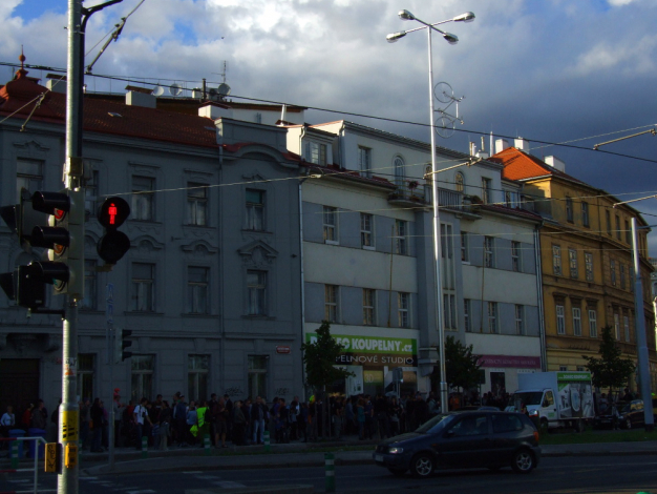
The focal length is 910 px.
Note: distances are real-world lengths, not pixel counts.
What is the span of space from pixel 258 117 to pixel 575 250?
70.5ft

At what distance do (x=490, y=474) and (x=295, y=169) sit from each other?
2064cm

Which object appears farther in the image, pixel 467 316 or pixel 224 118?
pixel 467 316

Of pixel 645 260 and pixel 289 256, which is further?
pixel 645 260

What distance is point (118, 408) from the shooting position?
99.8 feet

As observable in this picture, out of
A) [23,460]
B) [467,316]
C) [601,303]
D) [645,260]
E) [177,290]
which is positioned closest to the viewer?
[23,460]

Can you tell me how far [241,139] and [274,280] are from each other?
19.6 feet

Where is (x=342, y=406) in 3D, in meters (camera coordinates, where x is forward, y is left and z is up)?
(35.00, -0.55, -6.14)

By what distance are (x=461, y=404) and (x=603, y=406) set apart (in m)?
10.1

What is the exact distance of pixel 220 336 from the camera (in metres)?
35.3

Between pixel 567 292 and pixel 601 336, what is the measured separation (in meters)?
3.37

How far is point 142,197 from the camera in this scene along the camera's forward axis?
3446 centimetres

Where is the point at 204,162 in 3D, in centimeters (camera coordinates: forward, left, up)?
(3604, 494, 336)

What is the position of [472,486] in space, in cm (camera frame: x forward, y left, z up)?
(1751, -279, -461)

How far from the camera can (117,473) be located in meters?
20.1

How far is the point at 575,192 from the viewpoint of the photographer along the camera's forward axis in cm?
5825

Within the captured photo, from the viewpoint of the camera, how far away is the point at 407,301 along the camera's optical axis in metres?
43.7

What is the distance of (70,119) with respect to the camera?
10.2 meters

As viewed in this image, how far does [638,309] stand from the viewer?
36969mm

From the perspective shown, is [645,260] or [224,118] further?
[645,260]

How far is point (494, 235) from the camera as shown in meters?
50.0

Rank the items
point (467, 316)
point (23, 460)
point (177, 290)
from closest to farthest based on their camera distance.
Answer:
point (23, 460) < point (177, 290) < point (467, 316)

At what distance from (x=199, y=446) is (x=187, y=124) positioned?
1361 cm
